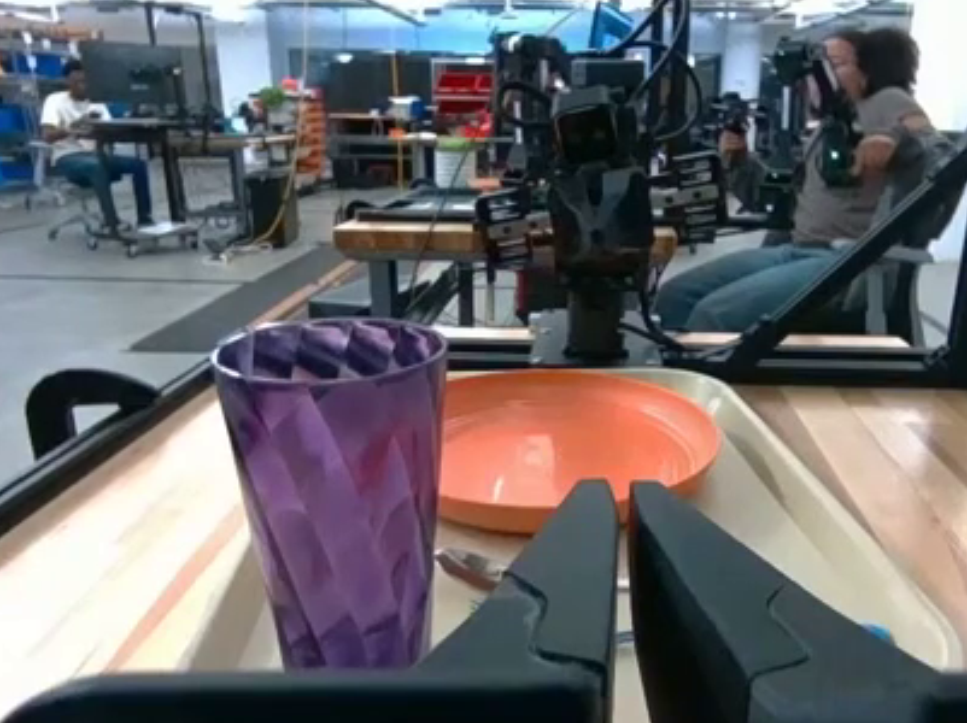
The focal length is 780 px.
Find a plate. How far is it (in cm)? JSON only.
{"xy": [548, 427], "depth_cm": 60.8}
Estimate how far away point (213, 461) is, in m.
0.581
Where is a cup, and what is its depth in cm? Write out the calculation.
Pixel: (297, 389)
Edges: (245, 495), (438, 491)
Apparent size = sqrt((438 - 245)**2 + (495 - 491)**2) = 193 px
True size ~ 7.1 cm
Depth = focal length * true size / apparent size = 780 * 7.1 / 193 = 28.7 cm
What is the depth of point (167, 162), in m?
5.355
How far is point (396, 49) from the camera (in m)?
5.260
